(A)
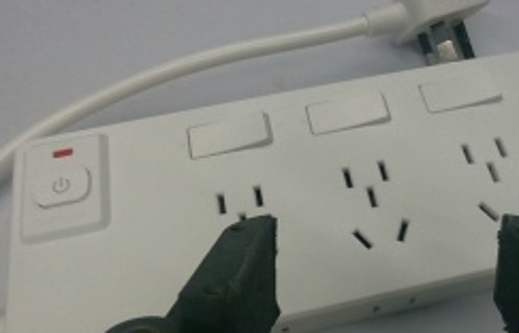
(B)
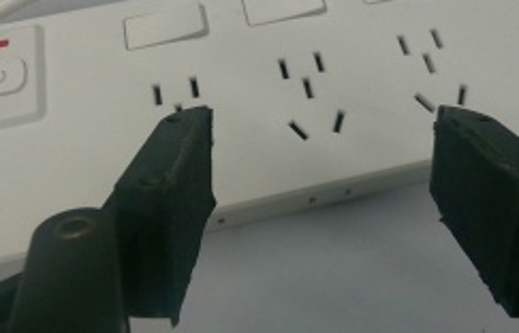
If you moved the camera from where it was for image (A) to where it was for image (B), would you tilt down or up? down
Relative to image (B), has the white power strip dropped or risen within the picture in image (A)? dropped
